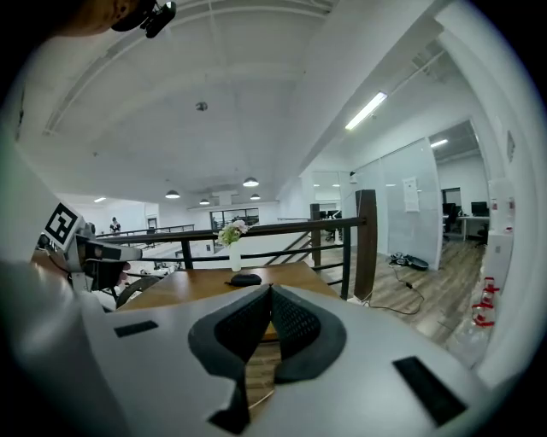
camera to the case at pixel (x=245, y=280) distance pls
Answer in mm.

The depth is 609mm.

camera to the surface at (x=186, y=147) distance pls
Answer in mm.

The depth is 3005mm.

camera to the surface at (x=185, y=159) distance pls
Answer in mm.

The depth is 3526mm.

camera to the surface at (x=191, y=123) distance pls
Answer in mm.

The depth is 2239mm.

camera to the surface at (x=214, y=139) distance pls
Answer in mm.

The depth is 3001mm.

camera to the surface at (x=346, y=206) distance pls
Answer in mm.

The depth is 3531mm.

